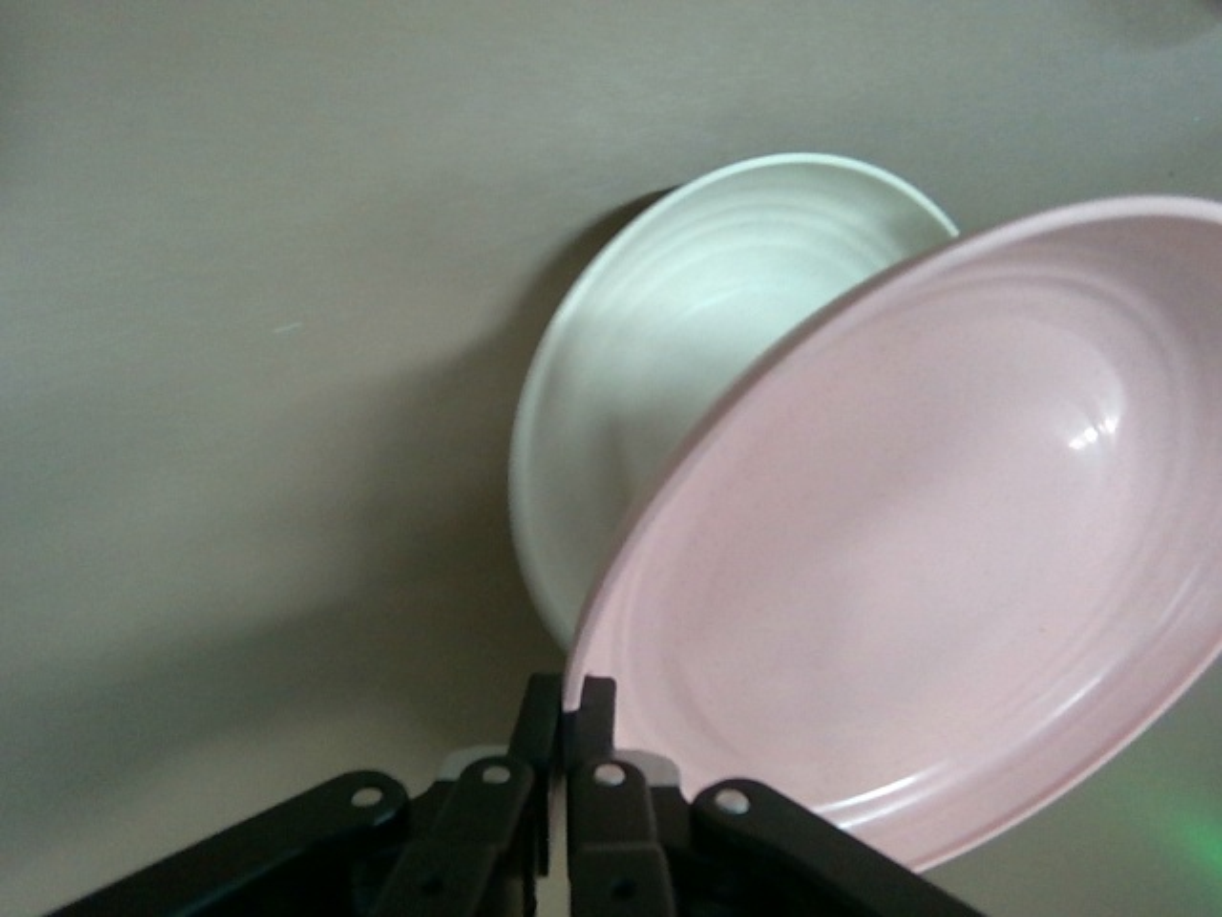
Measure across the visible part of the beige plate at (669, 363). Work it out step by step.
Real span ≈ 15.9 cm
Edge pixels: (512, 525), (855, 161)
Apparent span = √((855 − 512)² + (525 − 161)²) = 500 px
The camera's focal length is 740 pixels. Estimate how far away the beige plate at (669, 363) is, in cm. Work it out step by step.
Distance = focal length × real span / apparent span = 740 × 15.9 / 500 = 23.5 cm
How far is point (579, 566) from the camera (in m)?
0.236
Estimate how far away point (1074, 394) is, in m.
0.170
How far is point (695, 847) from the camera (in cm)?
10.9
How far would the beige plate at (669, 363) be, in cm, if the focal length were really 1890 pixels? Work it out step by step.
Distance = focal length × real span / apparent span = 1890 × 15.9 / 500 = 60.1 cm
